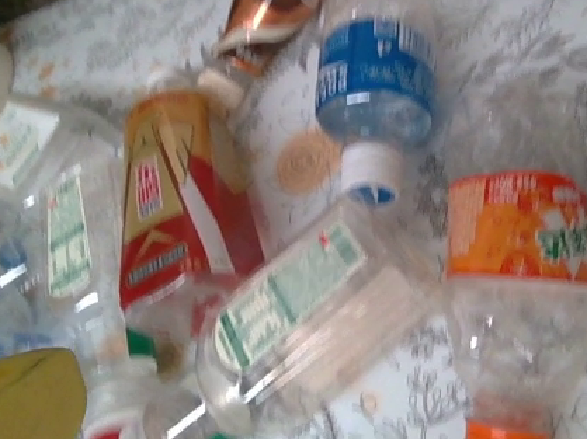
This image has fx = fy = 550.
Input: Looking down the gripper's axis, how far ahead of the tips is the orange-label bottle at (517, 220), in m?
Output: 0.109 meters
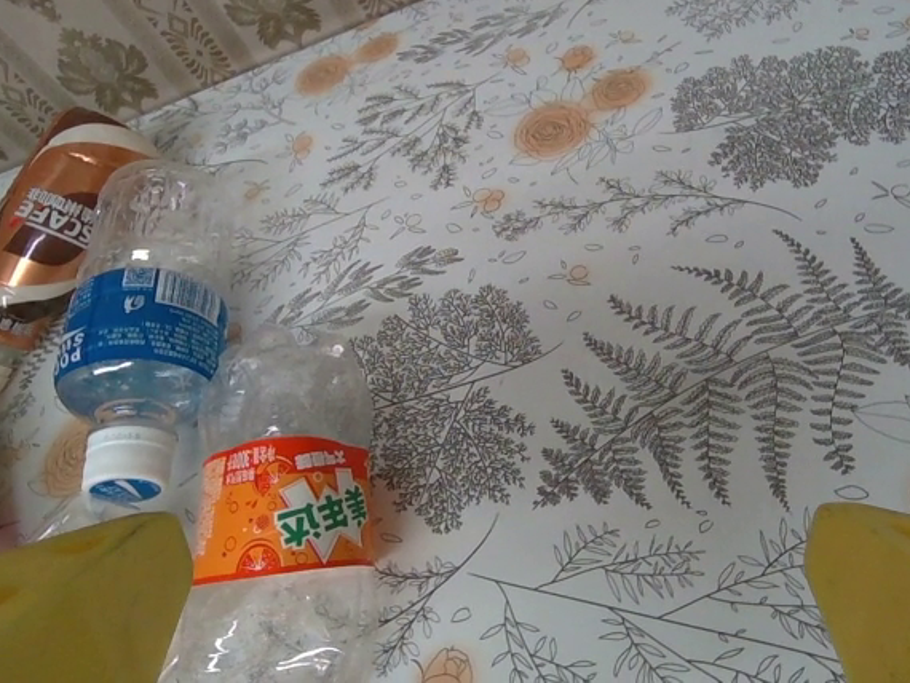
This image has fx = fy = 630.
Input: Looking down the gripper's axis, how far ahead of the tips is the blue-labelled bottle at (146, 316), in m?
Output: 0.157 meters
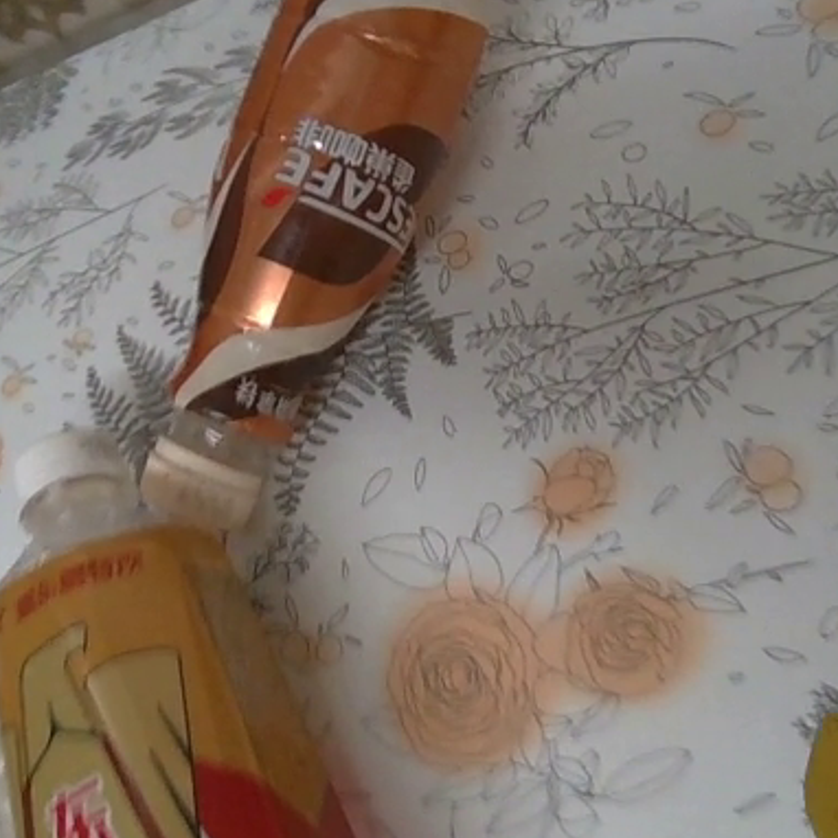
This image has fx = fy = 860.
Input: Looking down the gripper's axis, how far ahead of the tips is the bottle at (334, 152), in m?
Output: 0.156 meters
